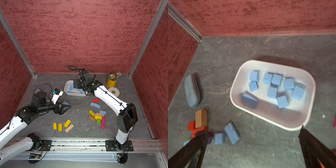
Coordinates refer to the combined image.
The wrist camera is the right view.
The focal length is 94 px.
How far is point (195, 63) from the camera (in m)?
0.541
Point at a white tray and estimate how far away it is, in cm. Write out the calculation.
Location: (264, 118)
Edges: (234, 78), (312, 106)
Apparent size = sqrt((312 - 234)**2 + (106 - 78)**2) = 83 px
True size ~ 24.6 cm
Distance = focal length * true size / apparent size = 94 * 24.6 / 83 = 27.9 cm
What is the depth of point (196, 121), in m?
0.371
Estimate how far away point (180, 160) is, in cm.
6.2
